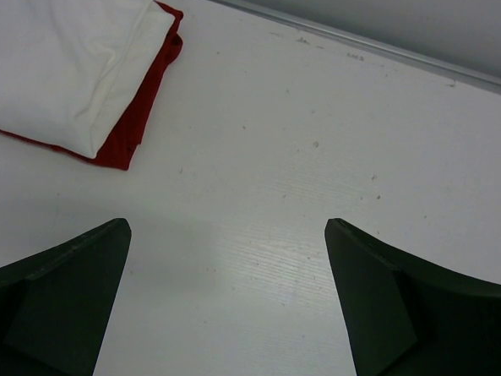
Prompt: With 40 cm more along my pointing direction, would I still be short of the folded deep red t-shirt near (144, 100)? Write 1 for yes and 0 for no.
Response: 0

Prompt: What distance along the pointing axis separates the jaws from the folded white t-shirt near (47, 54)? Give it in centimetres.
Response: 23 cm more.

Prompt: How far to the left or right of where the gripper is pointing is the folded deep red t-shirt near (144, 100)? Give it in centimetres.
Response: Probably 11 cm left.

Prompt: In which lateral direction, left or right, does the folded white t-shirt near (47, 54) sit relative to the gripper?
Response: Left, I think.

